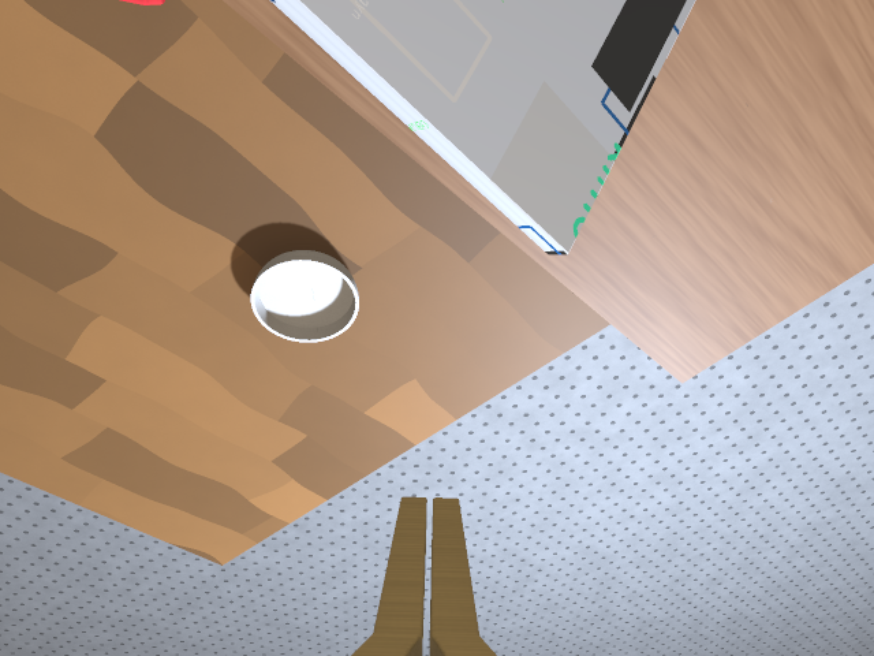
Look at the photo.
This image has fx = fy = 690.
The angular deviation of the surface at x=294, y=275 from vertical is 90°.
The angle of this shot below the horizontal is 48°.
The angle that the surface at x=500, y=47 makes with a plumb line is 46°.
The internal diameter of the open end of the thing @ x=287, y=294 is 1.9 inches.
